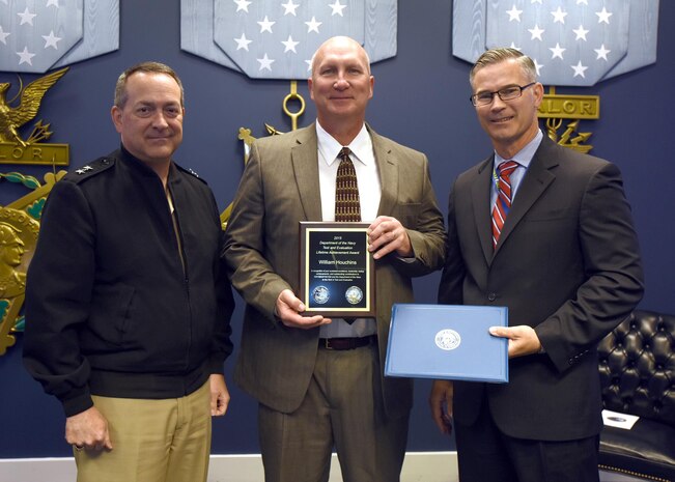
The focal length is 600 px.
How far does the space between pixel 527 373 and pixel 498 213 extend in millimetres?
506

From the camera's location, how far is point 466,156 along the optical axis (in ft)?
11.8

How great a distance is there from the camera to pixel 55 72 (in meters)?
3.34

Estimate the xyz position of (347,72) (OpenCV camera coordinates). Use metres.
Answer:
(0.03, -0.57, 2.02)

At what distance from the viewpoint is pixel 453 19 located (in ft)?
11.4

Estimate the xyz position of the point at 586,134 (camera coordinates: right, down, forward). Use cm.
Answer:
(147, -63, 358)

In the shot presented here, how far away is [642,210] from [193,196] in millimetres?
2877

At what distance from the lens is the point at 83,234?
1726mm

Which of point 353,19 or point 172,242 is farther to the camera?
point 353,19

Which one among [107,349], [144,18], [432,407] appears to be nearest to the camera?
[107,349]

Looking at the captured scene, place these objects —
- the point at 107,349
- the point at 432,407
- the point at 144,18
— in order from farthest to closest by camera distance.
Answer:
the point at 144,18 > the point at 432,407 > the point at 107,349

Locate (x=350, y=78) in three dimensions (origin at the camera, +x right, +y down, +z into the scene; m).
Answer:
(0.05, -0.55, 2.03)

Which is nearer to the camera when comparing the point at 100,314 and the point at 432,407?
the point at 100,314

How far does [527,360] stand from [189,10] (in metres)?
2.65

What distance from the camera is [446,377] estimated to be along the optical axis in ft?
5.43

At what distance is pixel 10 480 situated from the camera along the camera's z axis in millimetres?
3439

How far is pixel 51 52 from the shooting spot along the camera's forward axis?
3.32m

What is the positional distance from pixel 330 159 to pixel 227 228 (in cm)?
44

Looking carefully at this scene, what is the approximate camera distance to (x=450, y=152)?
11.8ft

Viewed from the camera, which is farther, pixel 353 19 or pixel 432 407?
pixel 353 19

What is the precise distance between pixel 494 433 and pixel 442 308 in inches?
17.7

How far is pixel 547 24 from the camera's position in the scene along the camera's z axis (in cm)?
352

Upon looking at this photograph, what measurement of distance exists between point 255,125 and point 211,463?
77.6 inches
